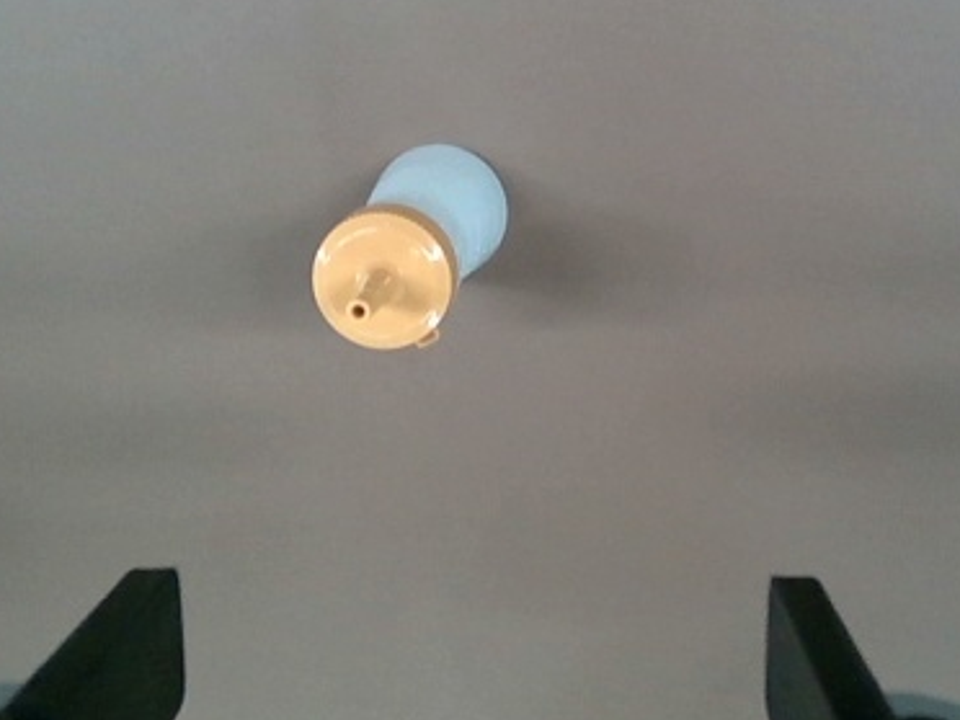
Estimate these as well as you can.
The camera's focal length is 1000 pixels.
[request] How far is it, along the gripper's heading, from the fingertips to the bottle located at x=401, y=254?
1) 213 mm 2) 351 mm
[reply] 1
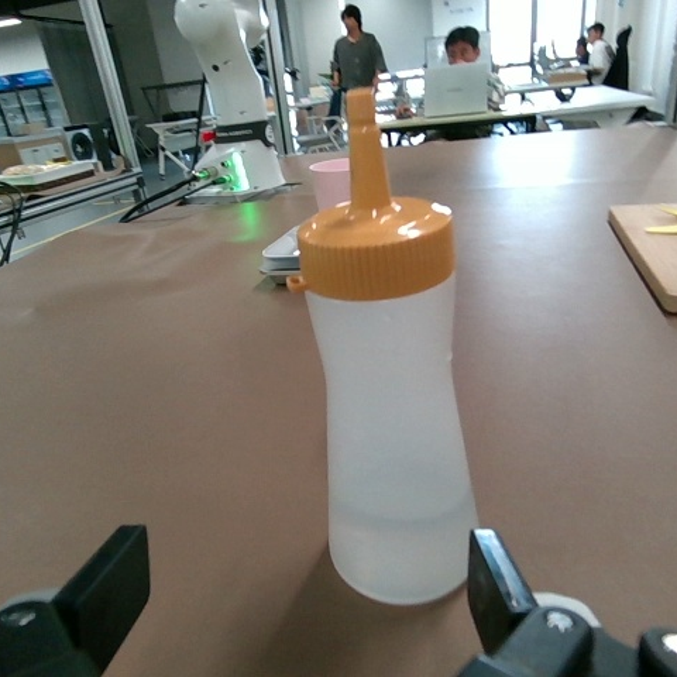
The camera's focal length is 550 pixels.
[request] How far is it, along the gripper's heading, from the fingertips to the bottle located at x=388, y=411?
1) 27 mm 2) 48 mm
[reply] 1
